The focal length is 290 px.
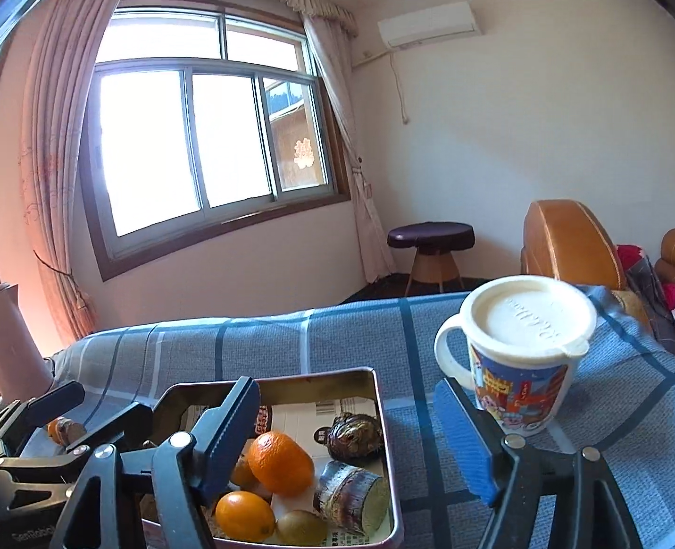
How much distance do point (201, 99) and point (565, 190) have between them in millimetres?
2481

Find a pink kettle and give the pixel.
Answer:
[0, 337]

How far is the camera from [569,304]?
6.11 inches

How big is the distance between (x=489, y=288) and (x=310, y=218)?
1.830 metres

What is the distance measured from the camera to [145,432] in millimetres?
101

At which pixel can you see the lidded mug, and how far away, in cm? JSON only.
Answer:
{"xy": [522, 357], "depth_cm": 13.1}

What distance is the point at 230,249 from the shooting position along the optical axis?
147.9 centimetres

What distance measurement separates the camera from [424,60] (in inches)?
71.59

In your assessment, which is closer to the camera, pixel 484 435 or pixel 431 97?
pixel 484 435

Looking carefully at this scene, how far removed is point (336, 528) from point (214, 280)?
142.9cm

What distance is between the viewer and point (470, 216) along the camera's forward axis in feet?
6.914

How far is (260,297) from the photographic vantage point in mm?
1640

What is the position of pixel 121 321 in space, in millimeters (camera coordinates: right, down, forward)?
(-951, 176, 1001)

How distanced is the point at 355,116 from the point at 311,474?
266.9cm

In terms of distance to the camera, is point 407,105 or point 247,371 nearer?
point 247,371

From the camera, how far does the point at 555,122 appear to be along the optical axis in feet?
4.734

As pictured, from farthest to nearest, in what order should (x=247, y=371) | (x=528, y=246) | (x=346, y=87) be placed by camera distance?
(x=346, y=87) → (x=528, y=246) → (x=247, y=371)

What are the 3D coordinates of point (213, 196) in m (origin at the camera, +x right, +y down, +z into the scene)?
(-0.689, -0.449, 1.476)

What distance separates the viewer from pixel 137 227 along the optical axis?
1.137m
